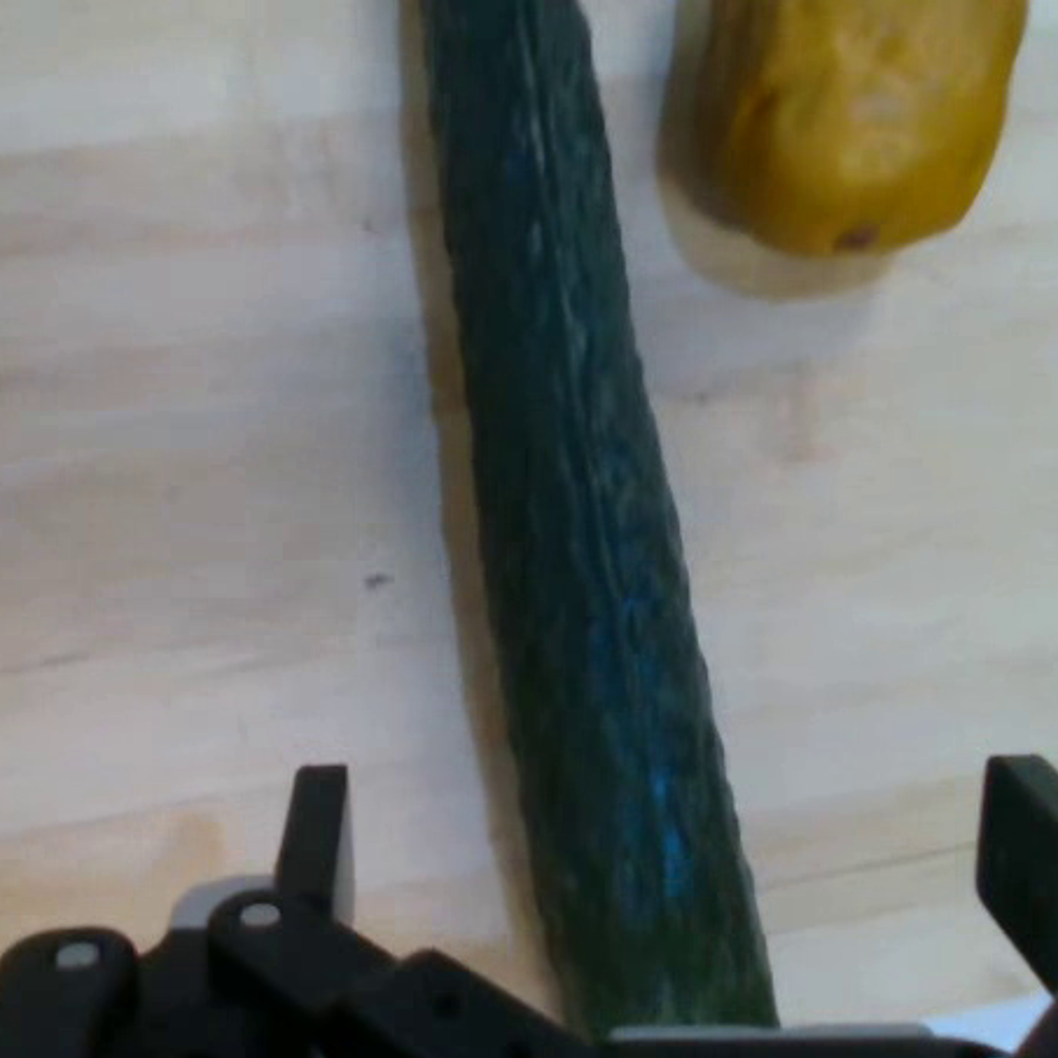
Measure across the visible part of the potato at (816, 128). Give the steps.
Actual span ≈ 5.8 cm
Edge pixels: (701, 128), (1003, 128)
Apparent span = 1003 - 701 = 302 px
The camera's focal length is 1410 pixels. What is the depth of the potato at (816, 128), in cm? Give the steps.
Depth = focal length · actual span / apparent span = 1410 · 5.8 / 302 = 27.1 cm
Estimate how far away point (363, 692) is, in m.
0.286
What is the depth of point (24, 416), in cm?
29.2
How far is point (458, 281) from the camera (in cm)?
28.7
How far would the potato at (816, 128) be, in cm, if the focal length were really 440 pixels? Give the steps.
Depth = focal length · actual span / apparent span = 440 · 5.8 / 302 = 8.5 cm
